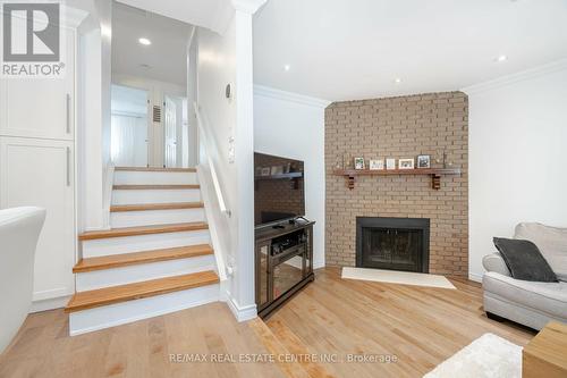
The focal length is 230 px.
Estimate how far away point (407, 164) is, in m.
3.37
